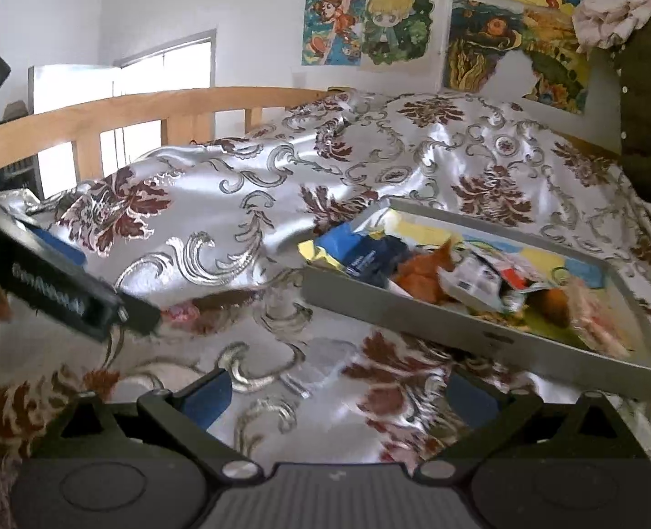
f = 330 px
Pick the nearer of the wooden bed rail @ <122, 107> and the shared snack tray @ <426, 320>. the shared snack tray
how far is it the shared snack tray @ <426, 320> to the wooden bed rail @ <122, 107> about 20.8 inches
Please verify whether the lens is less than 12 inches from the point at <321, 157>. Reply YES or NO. NO
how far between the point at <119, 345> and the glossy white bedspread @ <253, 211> about 7.9 inches
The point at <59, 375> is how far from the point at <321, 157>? about 22.3 inches
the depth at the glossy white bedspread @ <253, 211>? about 13.8 inches
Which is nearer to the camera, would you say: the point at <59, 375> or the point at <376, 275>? the point at <59, 375>
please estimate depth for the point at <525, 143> about 25.2 inches
